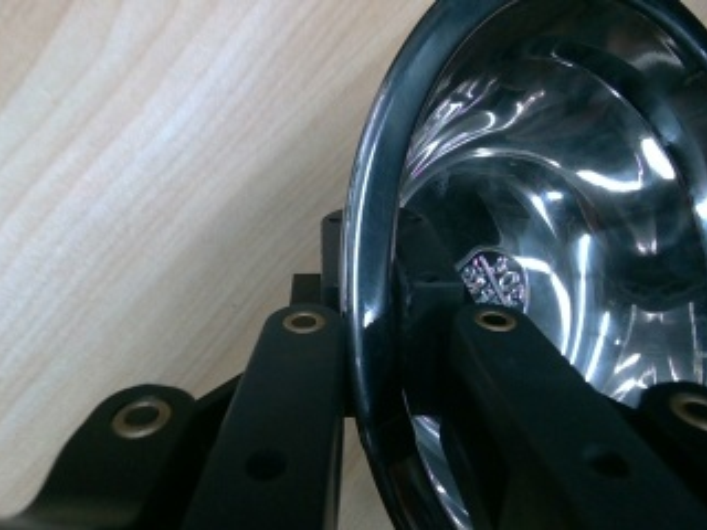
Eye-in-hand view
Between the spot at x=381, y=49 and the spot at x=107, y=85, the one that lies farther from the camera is the spot at x=381, y=49.
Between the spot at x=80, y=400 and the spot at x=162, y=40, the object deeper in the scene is the spot at x=162, y=40.
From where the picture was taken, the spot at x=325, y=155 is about 17 centimeters away.
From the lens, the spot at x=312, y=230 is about 17 centimeters away.
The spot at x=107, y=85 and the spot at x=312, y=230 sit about 9 centimeters from each other.
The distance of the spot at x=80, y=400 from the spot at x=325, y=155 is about 11 centimeters.
